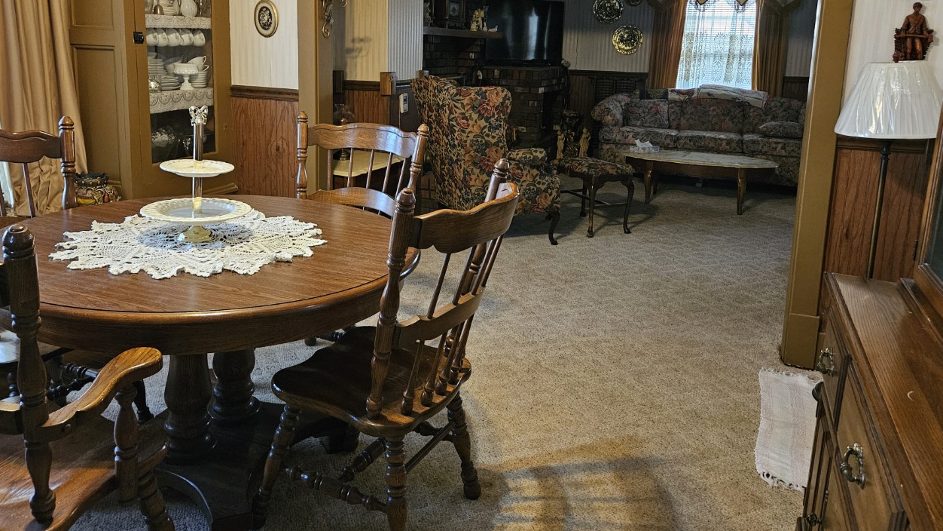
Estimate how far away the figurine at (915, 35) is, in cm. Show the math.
Opposite edges: (916, 2), (912, 60)
Actual size: about 22.4 cm
Size in pixels = sqrt((916 - 912)^2 + (60 - 2)^2) = 58 px
Focal length: about 720 px
Depth = focal length * actual size / size in pixels = 720 * 22.4 / 58 = 278.1 cm
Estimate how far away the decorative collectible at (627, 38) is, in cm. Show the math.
Opposite edges: (611, 40), (643, 40)
Actual size: about 34.4 cm
Size in pixels = 643 - 611 = 32 px
Depth = focal length * actual size / size in pixels = 720 * 34.4 / 32 = 774.0 cm
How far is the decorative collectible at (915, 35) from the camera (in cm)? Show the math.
Opposite edges: (916, 2), (912, 60)
Actual size: about 22.5 cm
Size in pixels = sqrt((916 - 912)^2 + (60 - 2)^2) = 58 px
Depth = focal length * actual size / size in pixels = 720 * 22.5 / 58 = 279.3 cm
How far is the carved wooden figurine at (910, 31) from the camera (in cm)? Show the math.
Opposite edges: (916, 2), (912, 60)
Actual size: about 22.5 cm
Size in pixels = sqrt((916 - 912)^2 + (60 - 2)^2) = 58 px
Depth = focal length * actual size / size in pixels = 720 * 22.5 / 58 = 279.3 cm
